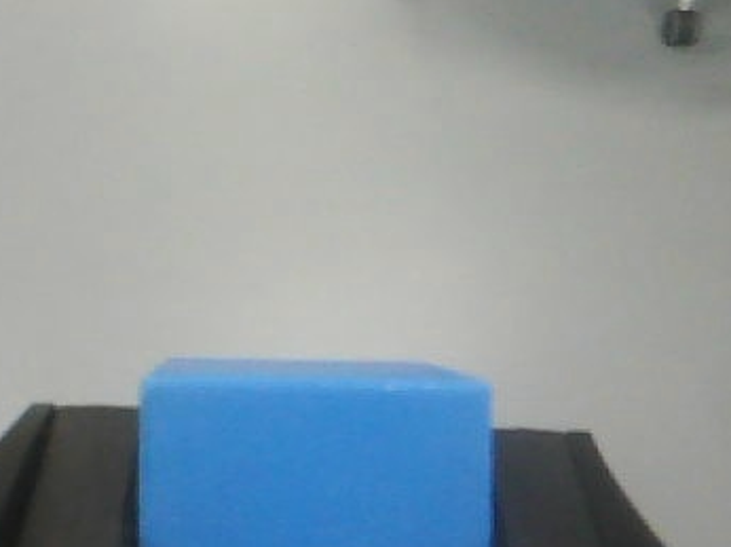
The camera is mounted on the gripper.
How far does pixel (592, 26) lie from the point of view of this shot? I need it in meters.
around 1.671 m
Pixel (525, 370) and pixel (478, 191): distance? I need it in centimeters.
around 29.1 cm
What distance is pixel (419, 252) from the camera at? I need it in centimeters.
around 138.7 cm
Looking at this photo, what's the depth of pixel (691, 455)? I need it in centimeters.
around 122.9 cm
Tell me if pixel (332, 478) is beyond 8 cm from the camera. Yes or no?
yes
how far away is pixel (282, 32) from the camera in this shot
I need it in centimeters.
around 163.4 cm
